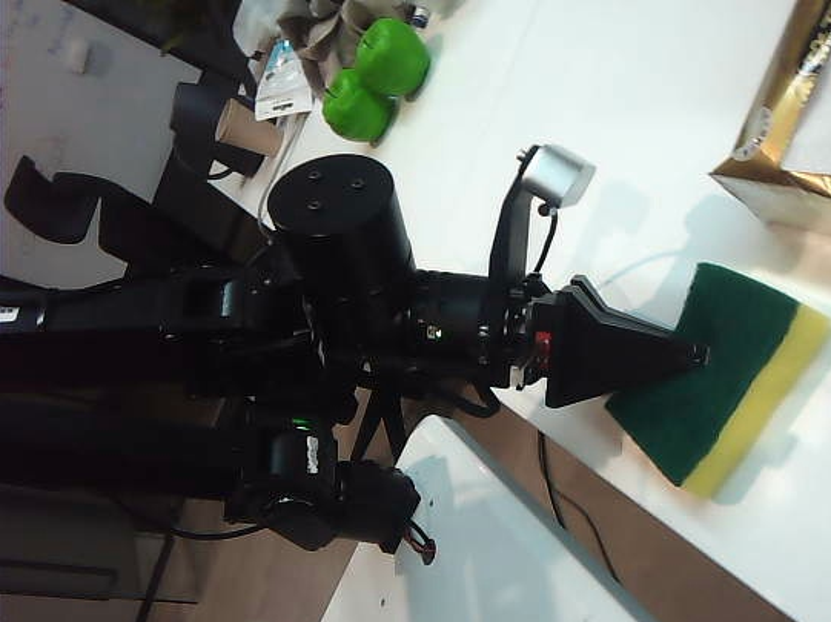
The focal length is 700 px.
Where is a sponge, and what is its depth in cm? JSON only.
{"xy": [742, 383], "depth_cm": 32.9}
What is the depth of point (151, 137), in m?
3.29
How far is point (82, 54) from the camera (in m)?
3.06
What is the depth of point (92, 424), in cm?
44.6
